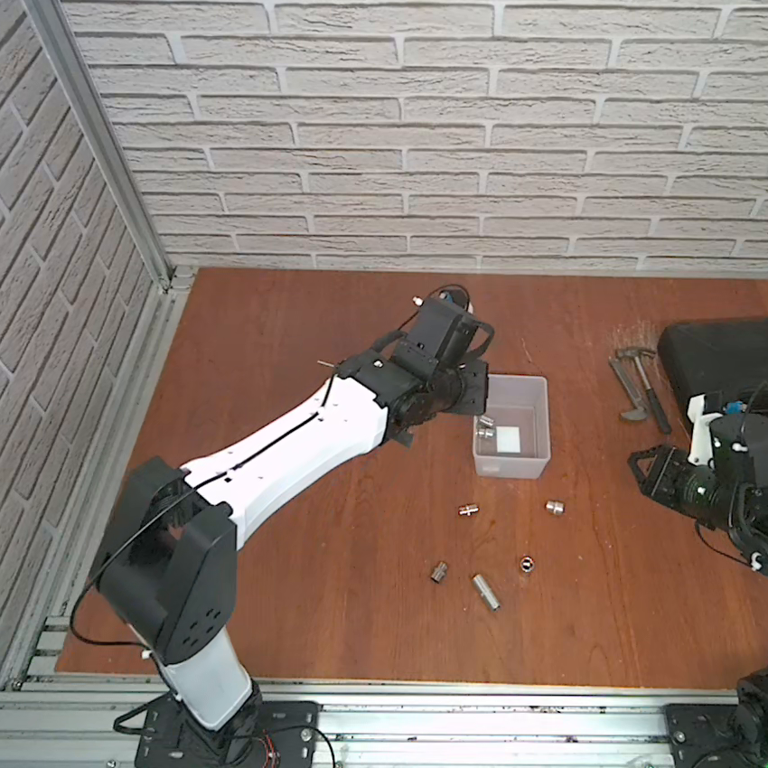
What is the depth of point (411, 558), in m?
0.898
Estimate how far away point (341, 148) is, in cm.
106.4
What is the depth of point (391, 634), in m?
0.830
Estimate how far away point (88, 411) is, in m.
1.030
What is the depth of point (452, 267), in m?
1.261
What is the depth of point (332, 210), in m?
1.158
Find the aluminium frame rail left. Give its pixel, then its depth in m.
(173, 292), 1.232 m
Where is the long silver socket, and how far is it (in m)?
(482, 585), 0.860 m
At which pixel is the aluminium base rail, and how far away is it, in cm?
(523, 762), 74.8 cm
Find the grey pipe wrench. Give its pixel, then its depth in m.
(635, 413), 1.039 m
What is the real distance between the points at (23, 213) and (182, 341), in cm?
33.9
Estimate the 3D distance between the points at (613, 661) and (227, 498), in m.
0.578
